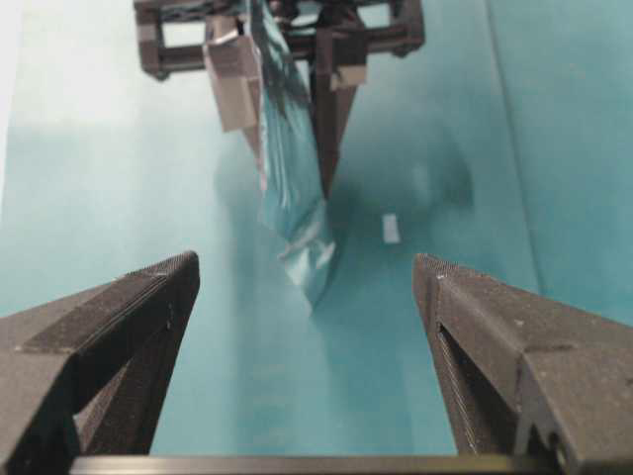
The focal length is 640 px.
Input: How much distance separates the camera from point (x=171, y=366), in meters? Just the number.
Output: 0.138
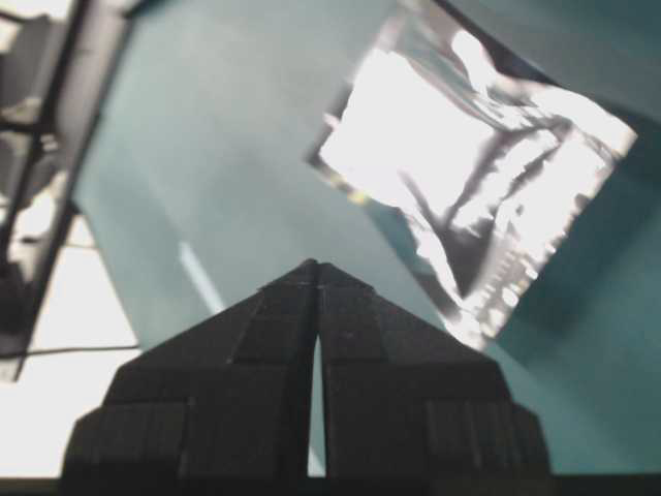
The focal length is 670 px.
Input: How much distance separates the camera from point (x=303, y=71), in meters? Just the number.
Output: 0.435
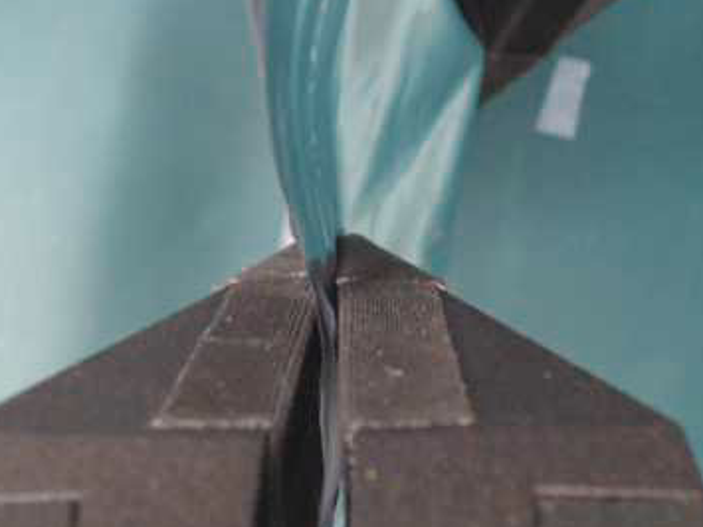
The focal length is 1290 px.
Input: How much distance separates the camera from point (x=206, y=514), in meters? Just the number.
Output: 0.083
